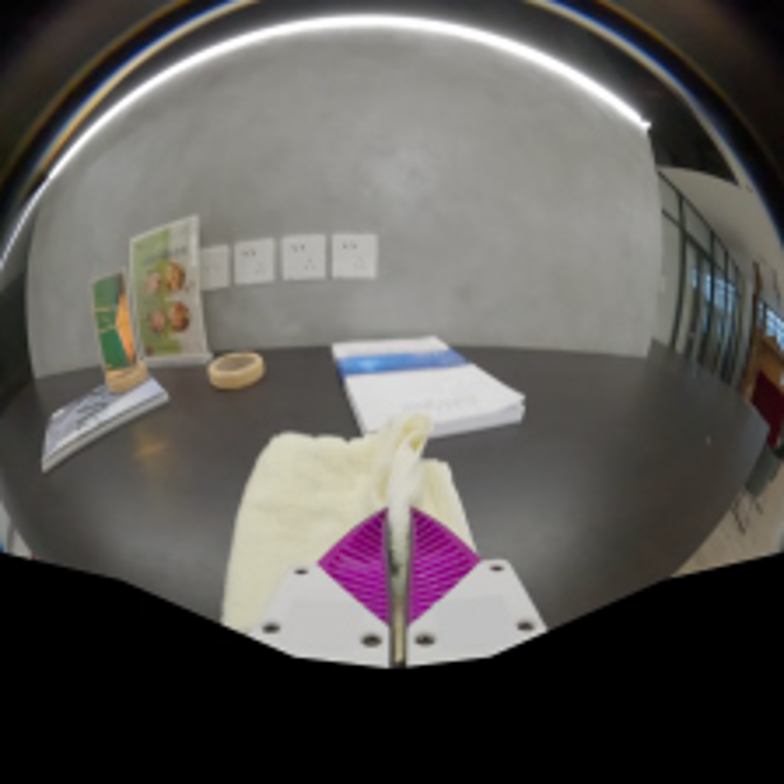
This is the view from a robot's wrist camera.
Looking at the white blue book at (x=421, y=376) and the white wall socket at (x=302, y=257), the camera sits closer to the white blue book.
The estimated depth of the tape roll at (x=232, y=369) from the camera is 49.1 cm.
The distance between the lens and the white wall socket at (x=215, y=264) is 51.4 cm.
